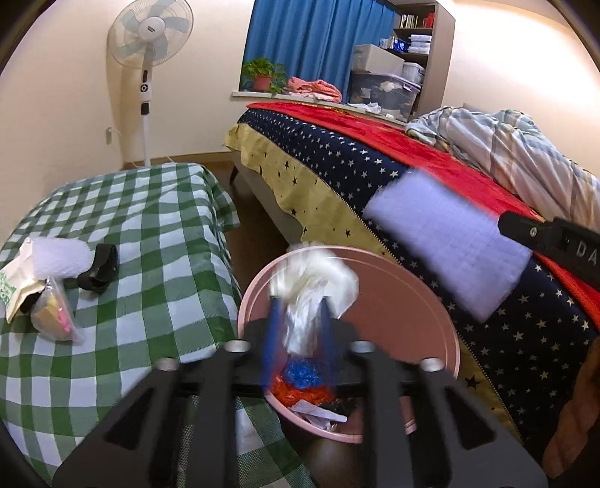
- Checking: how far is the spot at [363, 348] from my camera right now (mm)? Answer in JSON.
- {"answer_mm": 75}
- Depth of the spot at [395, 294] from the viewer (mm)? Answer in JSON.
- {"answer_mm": 307}
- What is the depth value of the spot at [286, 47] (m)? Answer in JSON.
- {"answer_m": 1.586}
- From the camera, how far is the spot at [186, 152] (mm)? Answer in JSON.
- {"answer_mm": 1296}
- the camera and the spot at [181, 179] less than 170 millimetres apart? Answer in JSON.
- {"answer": false}
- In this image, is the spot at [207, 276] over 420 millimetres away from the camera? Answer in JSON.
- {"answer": false}
